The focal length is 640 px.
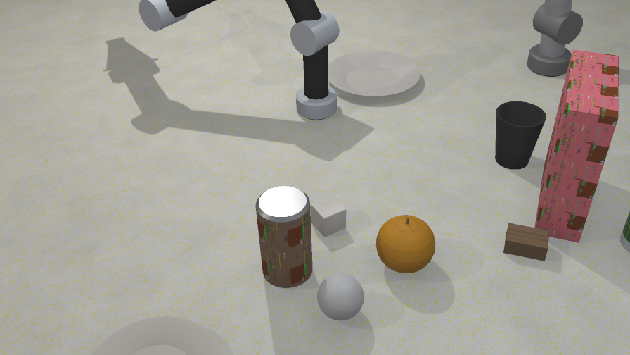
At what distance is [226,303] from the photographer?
80.7 centimetres

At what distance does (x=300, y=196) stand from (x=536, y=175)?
1.390ft

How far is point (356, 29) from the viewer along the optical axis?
55.87 inches

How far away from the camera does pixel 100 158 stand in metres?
1.061

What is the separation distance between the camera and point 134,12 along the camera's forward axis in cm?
152.5

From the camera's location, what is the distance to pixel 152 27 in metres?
1.096

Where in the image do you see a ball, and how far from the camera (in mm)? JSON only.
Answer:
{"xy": [340, 296], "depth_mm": 746}

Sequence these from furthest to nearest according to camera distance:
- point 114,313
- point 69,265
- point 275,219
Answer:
1. point 69,265
2. point 114,313
3. point 275,219

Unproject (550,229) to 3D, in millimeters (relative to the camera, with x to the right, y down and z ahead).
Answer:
(323, 71, 879)

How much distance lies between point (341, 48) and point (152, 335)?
78.7 cm

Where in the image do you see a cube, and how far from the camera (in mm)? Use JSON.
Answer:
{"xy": [328, 215], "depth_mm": 878}

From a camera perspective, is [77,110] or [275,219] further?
[77,110]

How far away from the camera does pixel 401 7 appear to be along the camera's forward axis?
150.9cm

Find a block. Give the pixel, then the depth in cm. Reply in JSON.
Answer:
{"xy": [526, 241], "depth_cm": 84.5}

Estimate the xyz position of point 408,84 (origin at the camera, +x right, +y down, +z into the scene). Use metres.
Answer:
(0.176, -0.174, 1.196)

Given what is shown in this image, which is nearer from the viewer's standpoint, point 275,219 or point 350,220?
point 275,219

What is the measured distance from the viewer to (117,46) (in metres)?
1.383

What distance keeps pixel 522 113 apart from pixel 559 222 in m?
0.216

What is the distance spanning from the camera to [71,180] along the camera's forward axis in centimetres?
101.5

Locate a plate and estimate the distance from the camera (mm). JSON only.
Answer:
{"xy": [373, 72], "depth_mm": 1256}

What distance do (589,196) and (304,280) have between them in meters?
0.385
